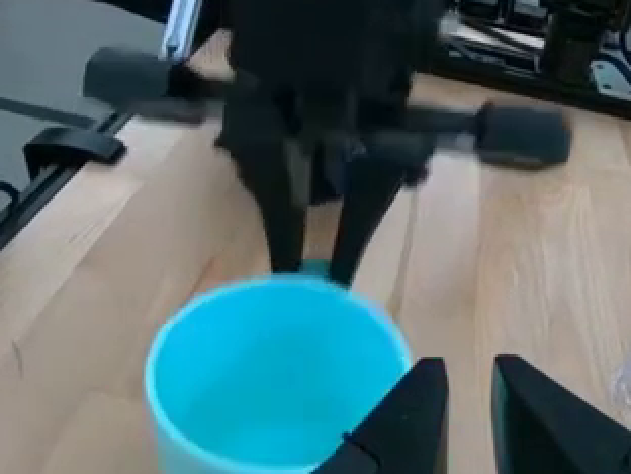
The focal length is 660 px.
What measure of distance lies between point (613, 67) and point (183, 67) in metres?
0.554

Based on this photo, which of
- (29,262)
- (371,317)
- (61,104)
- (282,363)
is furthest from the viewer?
(61,104)

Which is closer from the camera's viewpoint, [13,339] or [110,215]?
[13,339]

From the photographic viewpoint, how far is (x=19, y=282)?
1.239 ft

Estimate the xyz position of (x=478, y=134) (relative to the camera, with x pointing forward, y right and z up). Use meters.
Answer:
(0.235, 0.060, 0.037)

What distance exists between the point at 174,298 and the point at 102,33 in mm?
2478

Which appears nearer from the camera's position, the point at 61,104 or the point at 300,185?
the point at 300,185

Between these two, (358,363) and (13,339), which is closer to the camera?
(358,363)

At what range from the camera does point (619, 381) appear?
355 mm

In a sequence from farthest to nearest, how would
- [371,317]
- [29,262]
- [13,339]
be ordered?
1. [29,262]
2. [13,339]
3. [371,317]

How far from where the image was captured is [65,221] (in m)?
0.422

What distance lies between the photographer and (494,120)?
0.231 m

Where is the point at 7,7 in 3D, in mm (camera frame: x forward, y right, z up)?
(2709, -1162, 873)

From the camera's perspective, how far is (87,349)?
1.130ft

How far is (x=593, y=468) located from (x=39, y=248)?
1.271 feet

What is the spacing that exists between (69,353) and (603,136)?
50.5 cm

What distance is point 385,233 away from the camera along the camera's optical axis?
0.447 meters

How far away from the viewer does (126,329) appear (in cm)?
35.7

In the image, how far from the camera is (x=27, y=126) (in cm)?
203.1

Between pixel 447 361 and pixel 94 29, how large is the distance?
259.8 cm

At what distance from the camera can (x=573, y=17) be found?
2.045ft

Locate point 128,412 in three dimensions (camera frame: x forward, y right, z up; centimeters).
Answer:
(31.6, -8.6, -8.2)
